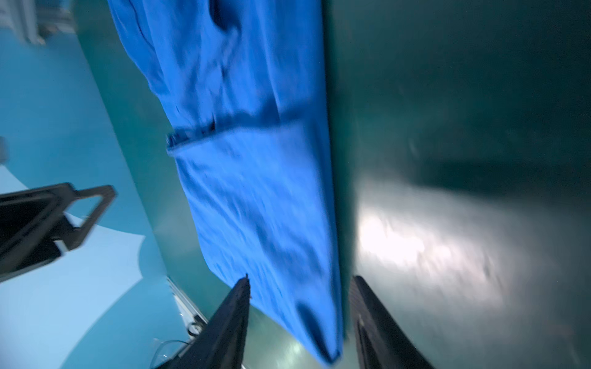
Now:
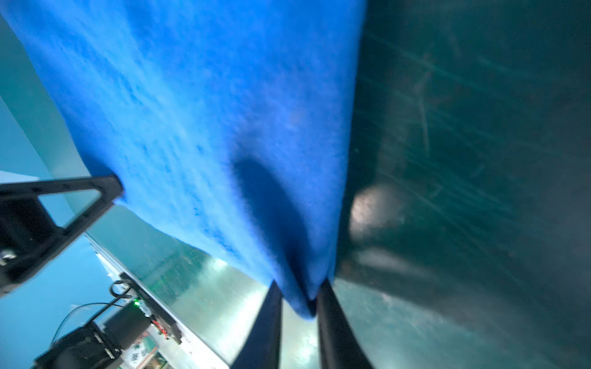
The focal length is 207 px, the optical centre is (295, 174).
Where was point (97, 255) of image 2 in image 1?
[174, 296]
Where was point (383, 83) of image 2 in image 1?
[347, 265]
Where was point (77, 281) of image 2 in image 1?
[157, 317]
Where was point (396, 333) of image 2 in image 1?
out of view
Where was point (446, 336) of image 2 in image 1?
out of view
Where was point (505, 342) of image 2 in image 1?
out of view
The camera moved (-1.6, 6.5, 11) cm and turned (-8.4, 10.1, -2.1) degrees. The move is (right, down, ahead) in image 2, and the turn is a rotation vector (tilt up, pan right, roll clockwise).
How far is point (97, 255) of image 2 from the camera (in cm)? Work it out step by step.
Same point in image 1: (174, 296)
Lens distortion: small, but non-square pixels can throw off triangulation
Estimated depth ≈ 58.5 cm
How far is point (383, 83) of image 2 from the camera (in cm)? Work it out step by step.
Same point in image 1: (347, 265)
Lens distortion: small, but non-square pixels can throw off triangulation
Estimated depth ≈ 5.8 cm
